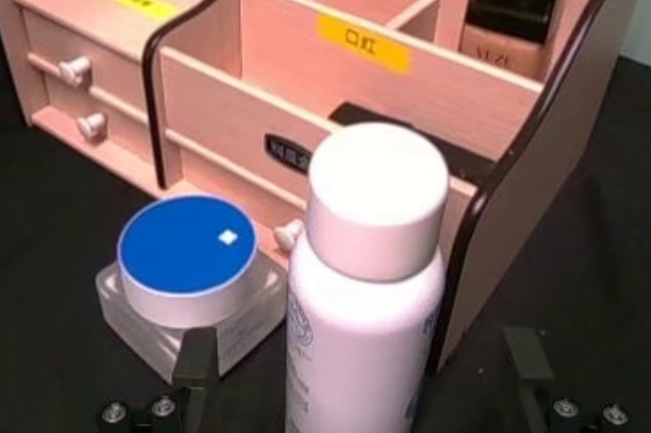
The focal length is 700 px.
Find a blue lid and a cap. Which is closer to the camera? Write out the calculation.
Blue lid: pixel (186, 244), depth ≈ 26.9 cm
Cap: pixel (375, 174), depth ≈ 17.0 cm
Comparison: 17.0 < 26.9
Closer to the camera: cap
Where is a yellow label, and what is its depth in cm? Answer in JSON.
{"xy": [356, 39], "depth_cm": 31.8}
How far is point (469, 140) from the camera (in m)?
0.307
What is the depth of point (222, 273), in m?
0.258
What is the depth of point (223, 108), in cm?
30.7
